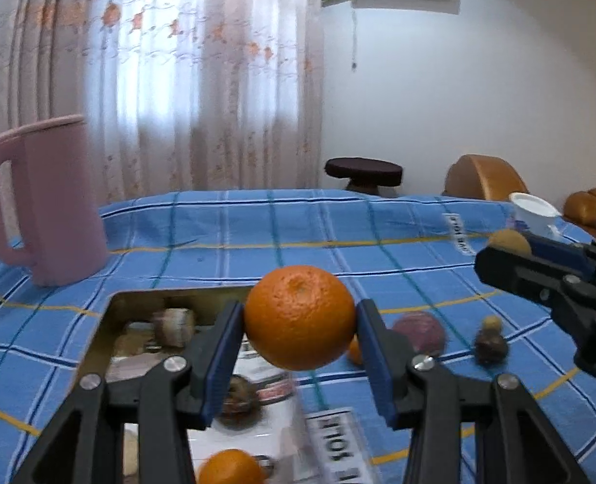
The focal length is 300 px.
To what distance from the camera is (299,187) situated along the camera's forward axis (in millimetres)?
2378

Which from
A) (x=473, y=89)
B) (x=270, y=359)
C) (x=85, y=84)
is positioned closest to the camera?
(x=270, y=359)

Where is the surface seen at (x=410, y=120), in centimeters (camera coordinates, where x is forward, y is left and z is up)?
(226.8, -96.7, 103.8)

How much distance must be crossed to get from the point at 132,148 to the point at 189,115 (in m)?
0.347

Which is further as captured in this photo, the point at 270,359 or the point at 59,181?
the point at 59,181

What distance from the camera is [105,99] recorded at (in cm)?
78.9

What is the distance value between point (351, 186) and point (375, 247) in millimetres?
1842

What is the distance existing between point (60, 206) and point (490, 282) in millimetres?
421

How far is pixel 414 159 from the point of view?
2.373 metres

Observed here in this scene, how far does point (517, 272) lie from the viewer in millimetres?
96

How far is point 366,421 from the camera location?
0.179 meters

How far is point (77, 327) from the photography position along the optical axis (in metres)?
0.233

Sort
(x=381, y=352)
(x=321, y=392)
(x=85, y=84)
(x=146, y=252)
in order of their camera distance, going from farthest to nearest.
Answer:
(x=85, y=84), (x=146, y=252), (x=321, y=392), (x=381, y=352)

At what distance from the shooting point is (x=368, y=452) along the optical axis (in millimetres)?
155

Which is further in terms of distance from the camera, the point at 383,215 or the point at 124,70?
the point at 124,70

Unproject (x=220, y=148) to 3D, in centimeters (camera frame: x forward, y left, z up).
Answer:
(138.0, 38.3, 46.1)

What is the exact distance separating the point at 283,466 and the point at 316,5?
109.26 inches

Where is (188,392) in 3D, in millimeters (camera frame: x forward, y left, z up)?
(70, 30, -41)

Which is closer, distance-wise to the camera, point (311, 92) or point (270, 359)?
point (270, 359)

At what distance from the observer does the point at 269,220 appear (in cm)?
44.6

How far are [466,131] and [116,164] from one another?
249.6 cm

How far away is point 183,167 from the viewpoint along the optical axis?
127.5 cm

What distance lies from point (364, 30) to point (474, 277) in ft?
8.507
